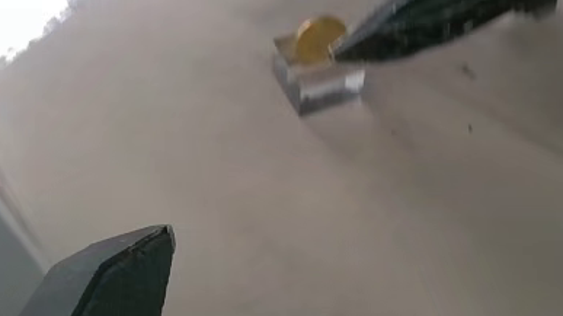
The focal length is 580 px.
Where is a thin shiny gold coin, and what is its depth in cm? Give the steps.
Pixel: (323, 31)
Endpoints: (301, 62), (331, 16)
Size in the image = √((331 − 301)² + (62 − 16)²) = 55 px
True size ≈ 2.3 cm
Depth = focal length × true size ÷ size in the image = 580 × 2.3 ÷ 55 = 24.3 cm
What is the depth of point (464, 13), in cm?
19.6
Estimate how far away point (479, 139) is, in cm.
23.2
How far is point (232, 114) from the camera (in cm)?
22.8
